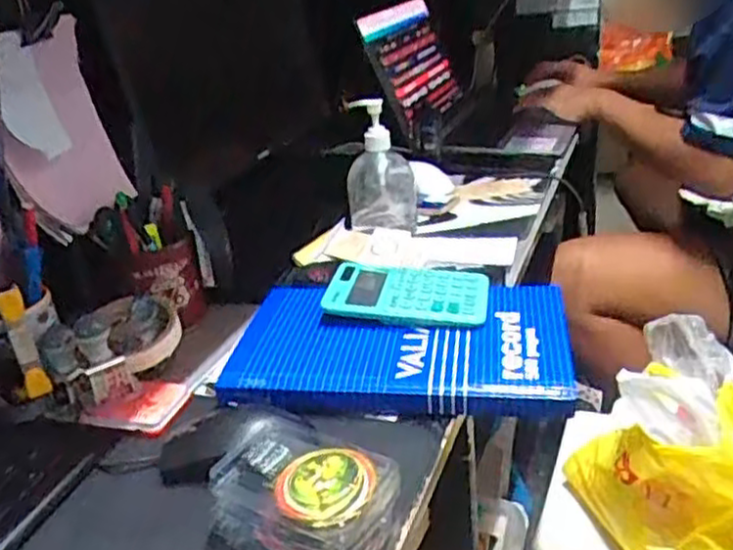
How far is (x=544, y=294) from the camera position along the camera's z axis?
711 millimetres

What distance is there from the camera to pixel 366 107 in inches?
37.08

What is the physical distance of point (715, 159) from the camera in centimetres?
109.7

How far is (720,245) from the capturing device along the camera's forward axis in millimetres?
1127

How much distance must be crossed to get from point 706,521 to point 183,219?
0.60 meters

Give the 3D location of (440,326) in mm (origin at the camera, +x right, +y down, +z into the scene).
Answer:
(66, 45, 649)

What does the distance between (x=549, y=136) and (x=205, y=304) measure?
76.1cm

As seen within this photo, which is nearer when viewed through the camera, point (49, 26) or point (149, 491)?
point (149, 491)

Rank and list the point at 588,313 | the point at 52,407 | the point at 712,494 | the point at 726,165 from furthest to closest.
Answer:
the point at 588,313 > the point at 726,165 > the point at 712,494 > the point at 52,407

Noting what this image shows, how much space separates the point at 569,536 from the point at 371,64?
0.94 meters

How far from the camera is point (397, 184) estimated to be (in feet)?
3.24

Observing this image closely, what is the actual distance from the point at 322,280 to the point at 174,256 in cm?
15.4

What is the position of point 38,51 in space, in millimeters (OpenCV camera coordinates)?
(-300, -204, 671)

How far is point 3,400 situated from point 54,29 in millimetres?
339

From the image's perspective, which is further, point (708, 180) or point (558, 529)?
point (708, 180)

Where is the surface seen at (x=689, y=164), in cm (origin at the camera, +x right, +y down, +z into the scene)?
(48.7, -16.6, 110.6)

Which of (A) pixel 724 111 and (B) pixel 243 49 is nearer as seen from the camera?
(A) pixel 724 111

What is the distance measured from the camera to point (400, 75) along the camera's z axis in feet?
5.04

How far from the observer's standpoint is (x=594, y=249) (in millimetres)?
1185

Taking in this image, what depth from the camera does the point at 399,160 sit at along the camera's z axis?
97.3 cm

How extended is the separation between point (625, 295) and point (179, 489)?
884mm

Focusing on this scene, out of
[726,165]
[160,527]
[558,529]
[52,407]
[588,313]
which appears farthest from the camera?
[588,313]

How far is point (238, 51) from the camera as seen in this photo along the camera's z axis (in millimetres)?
1253
